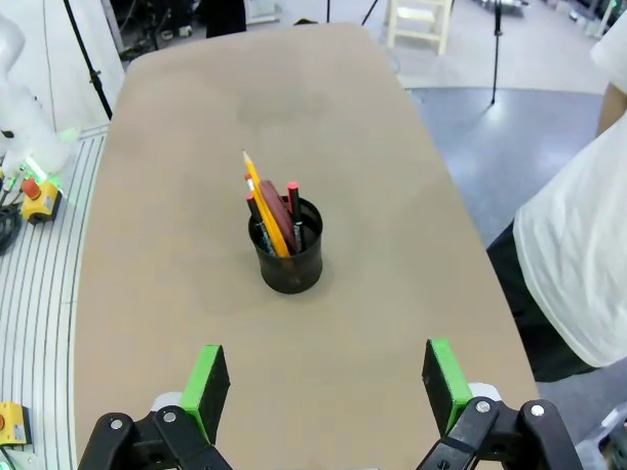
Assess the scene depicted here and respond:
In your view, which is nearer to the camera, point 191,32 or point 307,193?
point 307,193

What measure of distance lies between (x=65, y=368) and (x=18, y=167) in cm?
51.2

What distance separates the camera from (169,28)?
2594mm

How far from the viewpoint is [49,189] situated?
2.303 ft

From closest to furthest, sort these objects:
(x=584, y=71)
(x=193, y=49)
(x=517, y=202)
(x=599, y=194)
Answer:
(x=599, y=194) < (x=193, y=49) < (x=517, y=202) < (x=584, y=71)

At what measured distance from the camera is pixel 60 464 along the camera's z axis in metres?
0.442

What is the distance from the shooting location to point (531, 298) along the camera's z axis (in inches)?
23.60

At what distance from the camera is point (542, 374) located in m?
0.661

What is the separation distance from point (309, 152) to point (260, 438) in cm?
43.4

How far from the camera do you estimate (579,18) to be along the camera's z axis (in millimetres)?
3318

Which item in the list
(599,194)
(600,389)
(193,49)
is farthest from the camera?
(600,389)

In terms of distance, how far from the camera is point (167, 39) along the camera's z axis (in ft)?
8.604

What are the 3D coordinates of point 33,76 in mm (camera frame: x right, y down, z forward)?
(-1138, -652, 1107)

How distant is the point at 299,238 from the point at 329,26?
0.681 metres

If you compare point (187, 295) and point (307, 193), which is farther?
point (307, 193)

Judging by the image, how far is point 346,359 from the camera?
42.5 centimetres

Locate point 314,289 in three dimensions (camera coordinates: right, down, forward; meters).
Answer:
(0.001, 0.070, 0.474)

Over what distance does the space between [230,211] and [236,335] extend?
0.618 feet

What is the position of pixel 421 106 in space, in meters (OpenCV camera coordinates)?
(0.664, -0.801, 2.154)

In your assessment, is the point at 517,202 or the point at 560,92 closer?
the point at 517,202

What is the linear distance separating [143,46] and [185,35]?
41.1 centimetres

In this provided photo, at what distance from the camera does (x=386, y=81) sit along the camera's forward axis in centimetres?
71.5

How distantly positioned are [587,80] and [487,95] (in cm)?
139.8
